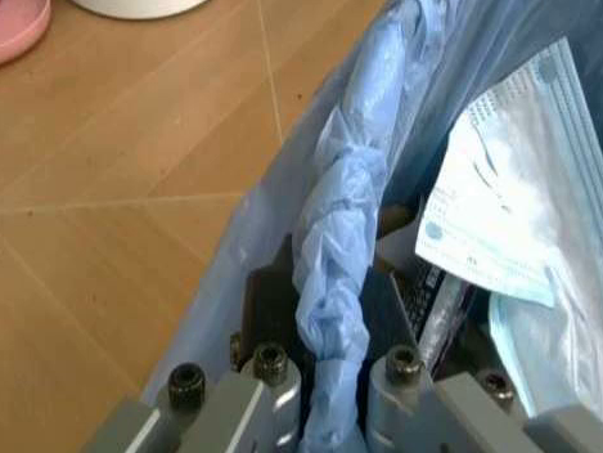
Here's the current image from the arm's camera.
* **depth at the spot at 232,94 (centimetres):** 67.2
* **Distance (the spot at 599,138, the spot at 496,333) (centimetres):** 8.0
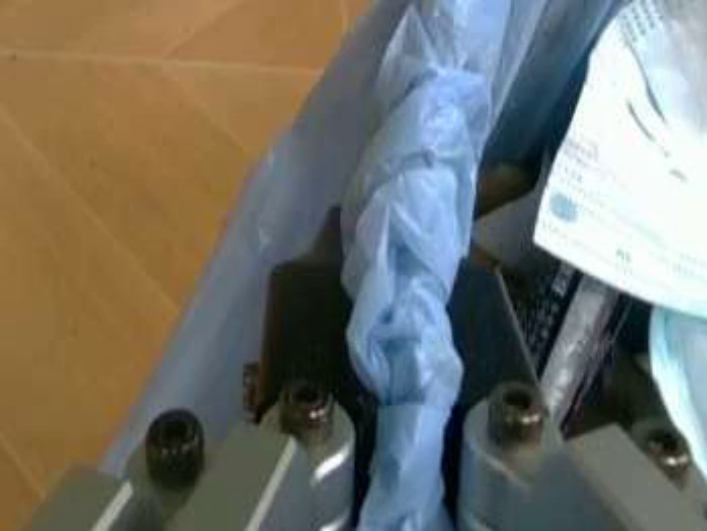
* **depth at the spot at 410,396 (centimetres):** 9.6
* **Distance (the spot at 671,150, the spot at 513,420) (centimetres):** 11.4
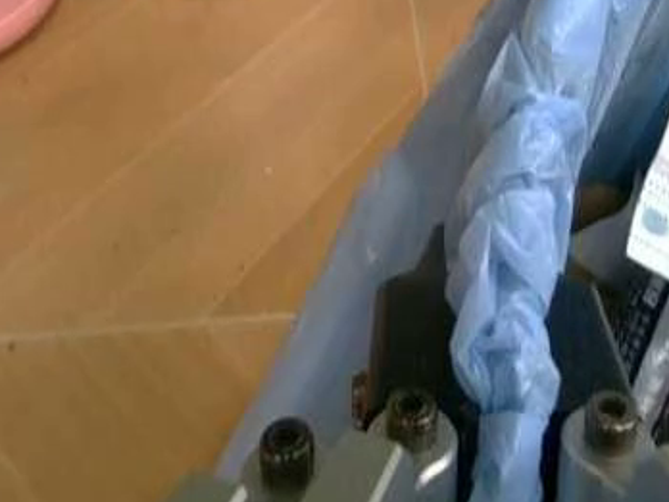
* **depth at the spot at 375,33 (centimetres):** 66.4
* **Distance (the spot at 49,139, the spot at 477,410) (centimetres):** 58.2
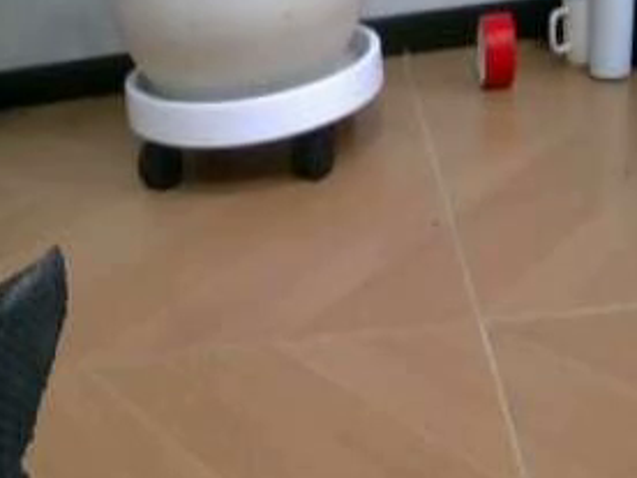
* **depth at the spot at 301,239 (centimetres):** 92.2
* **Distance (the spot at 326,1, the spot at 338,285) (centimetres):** 32.7
